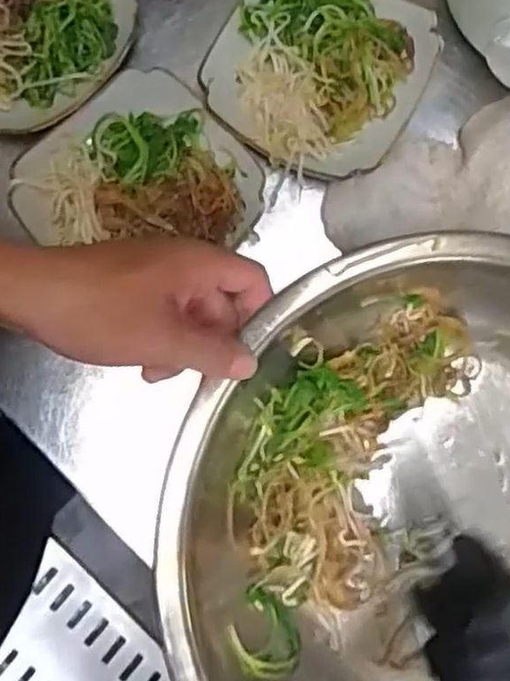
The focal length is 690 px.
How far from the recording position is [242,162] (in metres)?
0.443

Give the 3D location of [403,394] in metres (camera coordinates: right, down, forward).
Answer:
(0.095, 0.031, 0.458)

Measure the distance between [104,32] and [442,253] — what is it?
0.264 m

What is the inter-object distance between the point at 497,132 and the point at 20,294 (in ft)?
1.039

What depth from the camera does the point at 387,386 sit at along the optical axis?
1.498ft

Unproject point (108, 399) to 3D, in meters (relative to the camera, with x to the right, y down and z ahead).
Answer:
(-0.096, 0.034, 0.476)

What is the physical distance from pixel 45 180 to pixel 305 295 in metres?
0.191

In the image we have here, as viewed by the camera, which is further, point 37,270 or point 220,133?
point 220,133

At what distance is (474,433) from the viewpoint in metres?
0.466

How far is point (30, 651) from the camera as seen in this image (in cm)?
131.4

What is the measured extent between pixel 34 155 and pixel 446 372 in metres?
0.301

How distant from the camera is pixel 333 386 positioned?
1.452 feet

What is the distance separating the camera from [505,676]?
24.5cm

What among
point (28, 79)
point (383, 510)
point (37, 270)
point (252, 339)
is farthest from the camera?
point (383, 510)

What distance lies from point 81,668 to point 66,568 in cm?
16.0

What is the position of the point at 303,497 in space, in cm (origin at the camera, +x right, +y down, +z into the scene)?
(2.9, 8.8, 44.2)

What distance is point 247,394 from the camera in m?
0.435

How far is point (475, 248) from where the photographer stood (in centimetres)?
37.5

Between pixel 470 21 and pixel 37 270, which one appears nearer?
pixel 37 270

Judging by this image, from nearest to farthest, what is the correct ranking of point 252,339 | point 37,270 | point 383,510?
point 37,270 < point 252,339 < point 383,510

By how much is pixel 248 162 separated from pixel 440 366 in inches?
7.12

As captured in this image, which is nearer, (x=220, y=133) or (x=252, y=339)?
(x=252, y=339)

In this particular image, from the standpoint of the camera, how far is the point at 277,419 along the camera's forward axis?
0.450m
